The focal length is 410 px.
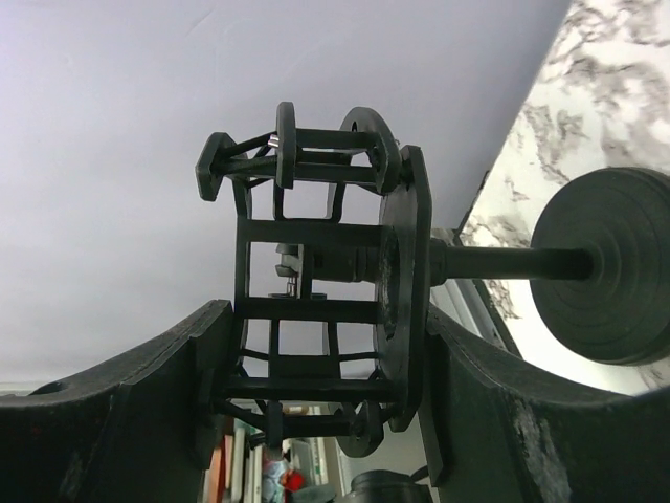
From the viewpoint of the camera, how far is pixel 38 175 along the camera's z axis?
1.172 feet

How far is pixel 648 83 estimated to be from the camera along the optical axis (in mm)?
216

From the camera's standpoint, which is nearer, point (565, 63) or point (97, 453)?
point (97, 453)

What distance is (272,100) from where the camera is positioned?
1.109 feet

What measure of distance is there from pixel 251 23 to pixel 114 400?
0.302m

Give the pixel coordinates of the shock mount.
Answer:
[314,252]

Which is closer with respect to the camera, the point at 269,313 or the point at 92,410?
the point at 92,410

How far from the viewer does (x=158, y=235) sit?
1.368ft

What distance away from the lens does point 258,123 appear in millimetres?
350

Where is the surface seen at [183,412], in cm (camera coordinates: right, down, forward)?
(-3.6, 3.7, 9.5)

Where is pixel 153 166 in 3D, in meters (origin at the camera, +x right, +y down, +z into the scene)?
(-0.165, -0.078, 0.365)

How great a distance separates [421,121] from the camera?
1.201ft

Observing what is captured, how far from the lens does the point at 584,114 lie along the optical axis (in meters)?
0.257

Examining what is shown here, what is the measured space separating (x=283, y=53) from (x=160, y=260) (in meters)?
0.253

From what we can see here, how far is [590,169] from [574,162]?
1.5cm

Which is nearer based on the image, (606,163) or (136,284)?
(606,163)

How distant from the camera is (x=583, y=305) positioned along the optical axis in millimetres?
233

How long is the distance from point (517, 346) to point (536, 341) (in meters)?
0.022
